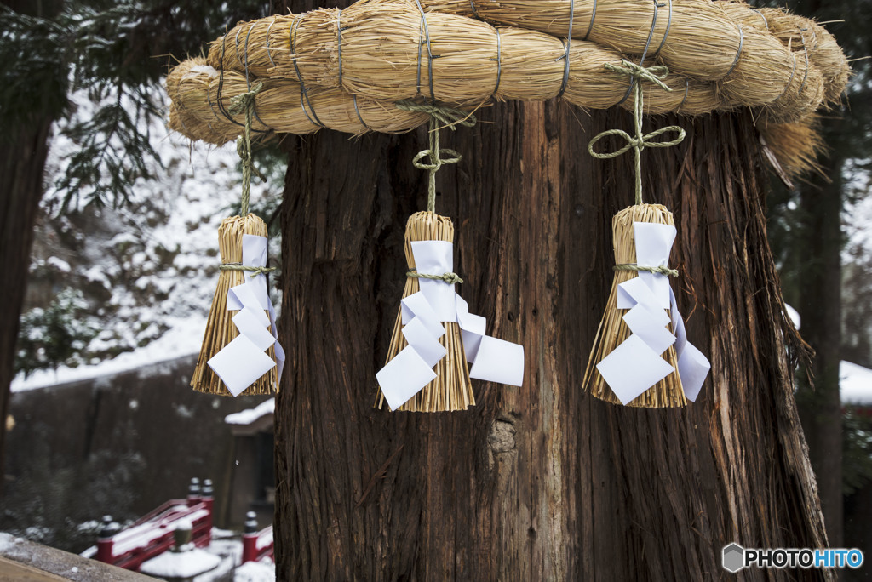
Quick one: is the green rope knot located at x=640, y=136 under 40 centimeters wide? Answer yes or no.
yes
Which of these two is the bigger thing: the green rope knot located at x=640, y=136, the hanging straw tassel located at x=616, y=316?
the hanging straw tassel
